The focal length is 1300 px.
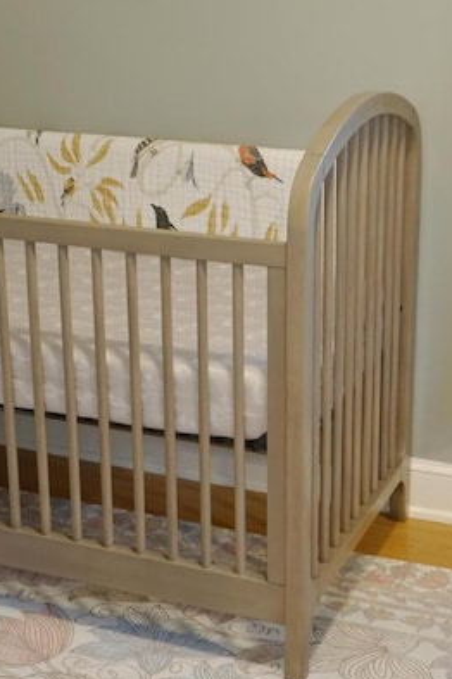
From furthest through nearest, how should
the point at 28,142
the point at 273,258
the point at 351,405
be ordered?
1. the point at 28,142
2. the point at 351,405
3. the point at 273,258

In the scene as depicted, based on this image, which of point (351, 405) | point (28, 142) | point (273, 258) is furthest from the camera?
point (28, 142)

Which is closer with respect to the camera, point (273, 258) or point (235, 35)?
point (273, 258)

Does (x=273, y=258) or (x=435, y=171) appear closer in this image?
(x=273, y=258)

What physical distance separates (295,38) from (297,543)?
122 cm

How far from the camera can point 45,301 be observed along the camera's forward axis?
9.15 feet

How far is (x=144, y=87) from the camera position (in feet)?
10.5

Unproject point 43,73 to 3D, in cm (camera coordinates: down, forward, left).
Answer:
(-68, 329, 46)

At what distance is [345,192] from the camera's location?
8.09 feet

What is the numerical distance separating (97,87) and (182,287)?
64cm

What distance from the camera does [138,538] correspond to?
2.60 meters

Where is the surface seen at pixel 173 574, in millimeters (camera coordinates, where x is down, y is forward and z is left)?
(465, 2597, 104)

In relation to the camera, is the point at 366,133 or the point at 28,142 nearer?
the point at 366,133

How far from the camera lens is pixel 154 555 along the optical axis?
2639 millimetres

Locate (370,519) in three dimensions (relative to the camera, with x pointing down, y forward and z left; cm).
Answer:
(39, 287, -32)

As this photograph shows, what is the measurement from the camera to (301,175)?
223 cm

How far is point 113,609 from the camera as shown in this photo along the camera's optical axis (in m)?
2.80

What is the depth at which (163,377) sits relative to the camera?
2516 mm

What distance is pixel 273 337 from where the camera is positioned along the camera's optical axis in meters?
2.33

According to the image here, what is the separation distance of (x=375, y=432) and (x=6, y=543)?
84 cm

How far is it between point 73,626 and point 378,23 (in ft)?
4.87

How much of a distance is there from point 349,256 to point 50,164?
3.36 feet

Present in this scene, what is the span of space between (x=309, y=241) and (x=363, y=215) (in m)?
0.39
